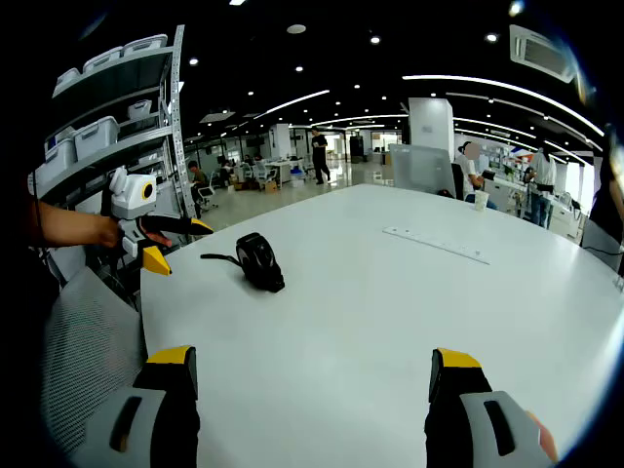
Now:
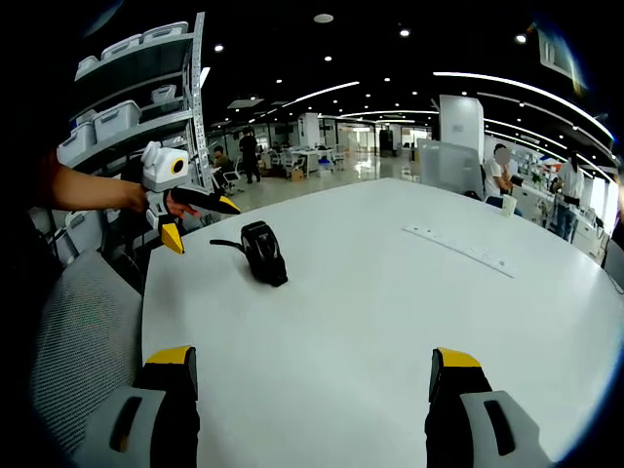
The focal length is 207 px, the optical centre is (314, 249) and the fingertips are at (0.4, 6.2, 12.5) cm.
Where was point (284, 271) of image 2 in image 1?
[281, 278]
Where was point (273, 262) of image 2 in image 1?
[270, 270]
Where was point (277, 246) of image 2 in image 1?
[272, 255]
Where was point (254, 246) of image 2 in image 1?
[252, 256]
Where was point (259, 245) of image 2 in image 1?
[257, 255]
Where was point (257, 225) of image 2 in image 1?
[252, 237]
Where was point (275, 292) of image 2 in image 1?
[273, 300]
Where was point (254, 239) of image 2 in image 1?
[252, 249]
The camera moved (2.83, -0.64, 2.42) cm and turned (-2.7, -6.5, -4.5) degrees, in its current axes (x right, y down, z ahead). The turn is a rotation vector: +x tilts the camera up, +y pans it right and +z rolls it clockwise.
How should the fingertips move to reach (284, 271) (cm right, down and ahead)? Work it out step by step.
In image 1: (281, 278)
Lens distortion: small
With the camera's turn undone = (281, 278) rotated by (2.7, 6.5, 4.5) degrees = (303, 266)
Disparity in x = 303 - 284 = 19 px
Pixels from centre = 303 - 314 = -11 px
Depth = (focal length * move right - pixels from centre * move ahead) / disparity = (207 * 2.83 - (-11) * 2.42) / 19 = (585.81 - (-26.62)) / 19 = 612.43 / 19 = 32.2 cm
Right of the camera = (x - centre x) * depth / focal length = (284 - 314) * 32.2 / 207 = -4.7 cm
Down from the camera = (y - centre y) * depth / focal length = (271 - 249) * 32.2 / 207 = 3.4 cm
From the fingertips = (right, down, depth) - fingertips = (-4.7, 3.4, 32.2) - (0.4, 6.2, 12.5) = (-5.1, -2.8, 19.7) cm
Between the fingers? no
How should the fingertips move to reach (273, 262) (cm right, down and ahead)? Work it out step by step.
In image 1: (270, 270)
Lens distortion: small
With the camera's turn undone = (270, 270) rotated by (2.7, 6.5, 4.5) degrees = (293, 257)
Disparity in x = 293 - 273 = 20 px
Pixels from centre = 293 - 314 = -21 px
Depth = (focal length * move right - pixels from centre * move ahead) / disparity = (207 * 2.83 - (-21) * 2.42) / 20 = (585.81 - (-50.82)) / 20 = 636.63 / 20 = 31.8 cm
Right of the camera = (x - centre x) * depth / focal length = (273 - 314) * 31.8 / 207 = -6.3 cm
Down from the camera = (y - centre y) * depth / focal length = (262 - 249) * 31.8 / 207 = 2.0 cm
From the fingertips = (right, down, depth) - fingertips = (-6.3, 2.0, 31.8) - (0.4, 6.2, 12.5) = (-6.7, -4.2, 19.3) cm
Between the fingers? no
